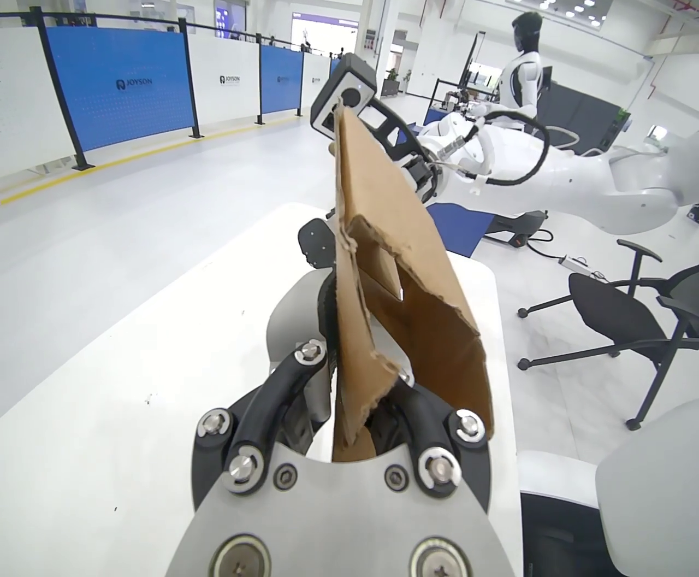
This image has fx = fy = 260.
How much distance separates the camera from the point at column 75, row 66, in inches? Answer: 70.0
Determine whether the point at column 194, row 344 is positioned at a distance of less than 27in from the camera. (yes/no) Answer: Yes.
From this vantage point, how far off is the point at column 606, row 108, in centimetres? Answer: 290.8
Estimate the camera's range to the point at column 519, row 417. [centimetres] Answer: 109.7
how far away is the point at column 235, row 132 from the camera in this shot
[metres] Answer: 3.461
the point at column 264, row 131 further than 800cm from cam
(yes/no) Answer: No.
